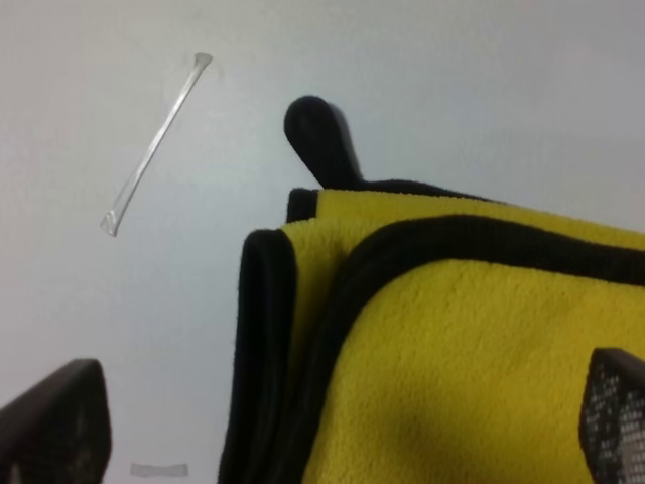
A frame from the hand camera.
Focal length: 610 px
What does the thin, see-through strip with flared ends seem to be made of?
It seems to be made of clear plastic.
Is the towel seen at column 454, row 342 or the spot at column 286, row 155 the nearer one?
The towel seen at column 454, row 342.
I'd like the distance from the camera to the spot at column 590, row 230. Use inches.
7.0 inches.
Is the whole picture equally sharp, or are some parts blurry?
The picture is a little soft overall, and the dark gripper parts at the lower edges look blurry.
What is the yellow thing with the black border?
It looks like a folded cloth or towel.
